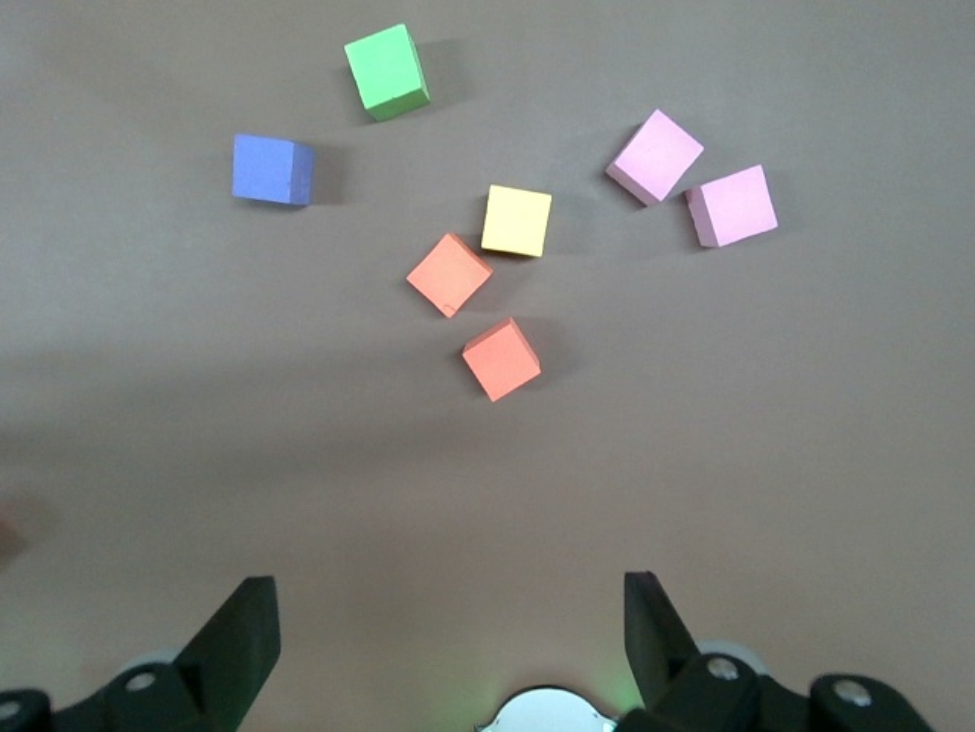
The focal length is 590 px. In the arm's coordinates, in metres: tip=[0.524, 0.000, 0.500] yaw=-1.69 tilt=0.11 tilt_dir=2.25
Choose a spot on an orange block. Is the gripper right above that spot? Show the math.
Orange block: at (498, 357)
Going straight down, the gripper lands at: (509, 343)
Error right in the image ≈ -0.010 m
Error up in the image ≈ -0.014 m
Image right, in the arm's axes = (cos(yaw), sin(yaw)) = (cos(-1.69), sin(-1.69)) = (-0.119, -0.993)
Image up, in the arm's axes = (-sin(yaw), cos(yaw)) = (0.993, -0.119)
Move = error right * image right + error up * image up = -0.010 * (-0.119, -0.993) + (-0.014) * (0.993, -0.119) = (-0.013, 0.012) m
Target = tip + move = (0.524, 0.000) + (-0.013, 0.012) = (0.511, 0.012) m
Length of the move = sqrt((-0.013)^2 + 0.012^2) = 0.018 m
Lined up (within 0.02 m)? 0.018 < 0.02, so yes
